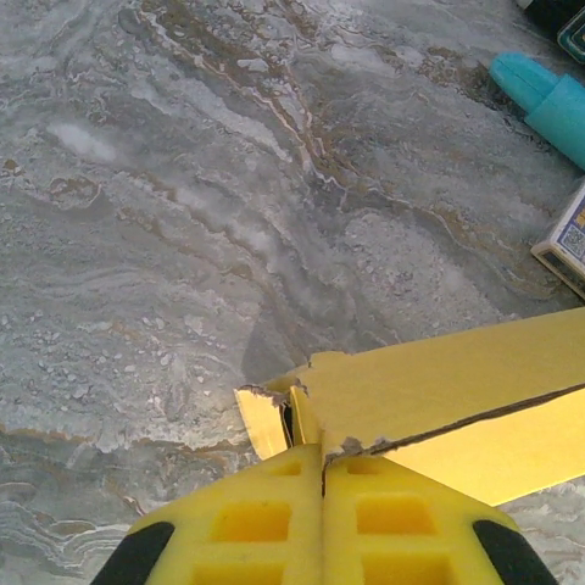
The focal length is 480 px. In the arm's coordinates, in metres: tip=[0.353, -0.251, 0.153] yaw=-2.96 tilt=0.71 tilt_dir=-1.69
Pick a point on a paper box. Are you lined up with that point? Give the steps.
Paper box: at (506, 411)
Spot straight below the gripper: (248, 431)
Gap right in the picture ≈ 0.034 m
Gap up in the picture ≈ 0.012 m
Picture right, in the arm's axes = (cos(yaw), sin(yaw)) = (cos(-2.96), sin(-2.96)) = (-0.984, -0.181)
Picture up, in the arm's axes = (-sin(yaw), cos(yaw)) = (0.181, -0.984)
Move = gap right × picture right + gap up × picture up = 0.034 × (-0.984, -0.181) + 0.012 × (0.181, -0.984) = (-0.031, -0.018) m
Target = tip + move = (0.353, -0.251) + (-0.031, -0.018) = (0.322, -0.269) m
Length of the move = √((-0.031)² + (-0.018)²) = 0.036 m
Lined up (within 0.02 m)? 0.036 ≥ 0.02, so no
